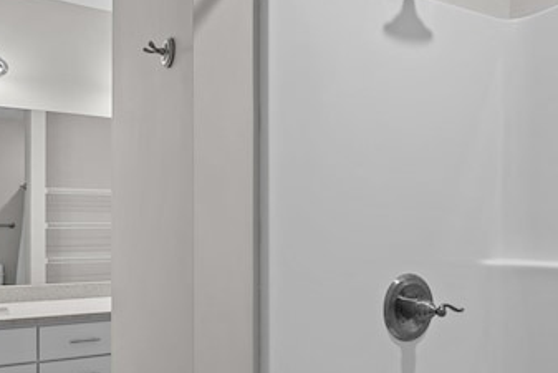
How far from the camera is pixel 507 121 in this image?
4.83 ft

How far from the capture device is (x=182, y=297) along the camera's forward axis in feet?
3.50

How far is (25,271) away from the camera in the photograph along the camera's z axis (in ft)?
9.89

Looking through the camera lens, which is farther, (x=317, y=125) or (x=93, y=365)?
(x=93, y=365)

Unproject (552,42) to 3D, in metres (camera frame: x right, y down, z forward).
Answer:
(0.67, -0.36, 1.42)

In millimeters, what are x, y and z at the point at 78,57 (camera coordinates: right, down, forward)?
(-1327, -846, 3335)

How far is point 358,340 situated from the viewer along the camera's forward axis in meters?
1.13

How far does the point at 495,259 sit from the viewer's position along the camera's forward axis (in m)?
1.43

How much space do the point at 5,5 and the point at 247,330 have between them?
117 inches

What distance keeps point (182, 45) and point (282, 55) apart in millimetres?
209

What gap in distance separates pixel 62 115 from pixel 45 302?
1199 millimetres

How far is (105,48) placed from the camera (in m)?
3.45

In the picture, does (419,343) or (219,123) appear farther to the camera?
(419,343)

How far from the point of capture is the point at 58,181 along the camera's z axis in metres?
3.16

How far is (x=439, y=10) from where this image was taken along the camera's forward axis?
134 centimetres

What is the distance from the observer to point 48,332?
2.49 m

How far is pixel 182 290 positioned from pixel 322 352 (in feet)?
1.05

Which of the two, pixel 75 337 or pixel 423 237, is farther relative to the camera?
pixel 75 337

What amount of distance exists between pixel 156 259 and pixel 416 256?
62 centimetres

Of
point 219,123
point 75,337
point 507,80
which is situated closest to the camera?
point 219,123

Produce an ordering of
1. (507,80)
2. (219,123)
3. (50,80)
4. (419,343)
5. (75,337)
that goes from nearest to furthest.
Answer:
(219,123), (419,343), (507,80), (75,337), (50,80)

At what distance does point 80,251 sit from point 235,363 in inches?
98.6

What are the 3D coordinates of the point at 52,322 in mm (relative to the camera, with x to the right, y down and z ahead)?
(-1175, 702, 2503)
